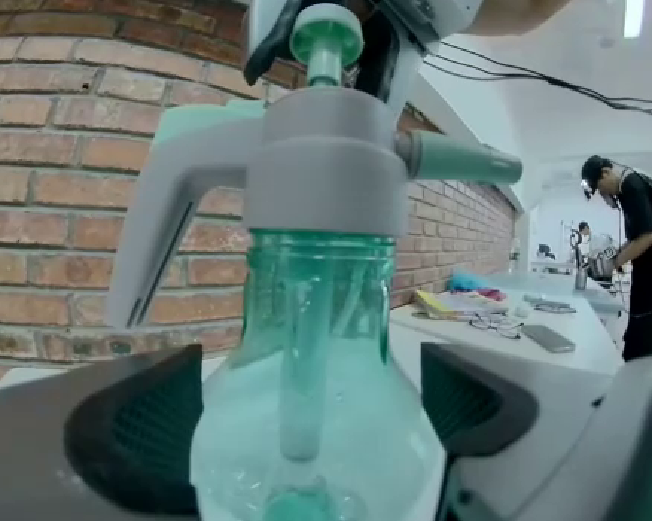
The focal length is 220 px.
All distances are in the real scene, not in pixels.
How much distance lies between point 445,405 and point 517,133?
2.067 meters

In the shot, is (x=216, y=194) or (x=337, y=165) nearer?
(x=337, y=165)

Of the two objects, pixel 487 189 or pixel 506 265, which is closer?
pixel 487 189

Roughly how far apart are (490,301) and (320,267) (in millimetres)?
817

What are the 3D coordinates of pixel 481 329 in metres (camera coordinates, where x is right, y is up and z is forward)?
(0.388, -0.180, 0.498)

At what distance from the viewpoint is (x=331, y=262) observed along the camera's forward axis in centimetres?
6.3

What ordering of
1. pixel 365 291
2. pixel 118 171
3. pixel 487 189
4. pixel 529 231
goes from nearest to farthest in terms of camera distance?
pixel 365 291 → pixel 118 171 → pixel 487 189 → pixel 529 231

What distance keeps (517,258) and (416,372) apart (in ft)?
7.098

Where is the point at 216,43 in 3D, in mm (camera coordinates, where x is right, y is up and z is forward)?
(-205, 401, 284)

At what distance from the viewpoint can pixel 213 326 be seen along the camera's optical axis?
14.09 inches

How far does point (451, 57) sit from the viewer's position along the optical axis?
56.9 cm

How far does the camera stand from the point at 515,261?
1771 millimetres

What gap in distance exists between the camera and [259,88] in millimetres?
354

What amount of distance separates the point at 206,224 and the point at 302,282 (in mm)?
335

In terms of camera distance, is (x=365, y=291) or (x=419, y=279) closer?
(x=365, y=291)

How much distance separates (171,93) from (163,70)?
47 mm

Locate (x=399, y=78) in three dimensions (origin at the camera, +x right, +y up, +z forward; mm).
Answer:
(47, 112, 110)

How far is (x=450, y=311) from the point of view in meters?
0.586

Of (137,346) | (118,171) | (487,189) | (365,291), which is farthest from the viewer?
(487,189)

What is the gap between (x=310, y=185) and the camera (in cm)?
7.1

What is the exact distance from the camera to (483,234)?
131.6 centimetres

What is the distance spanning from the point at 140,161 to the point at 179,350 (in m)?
0.344

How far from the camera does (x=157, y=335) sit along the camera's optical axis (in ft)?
0.984
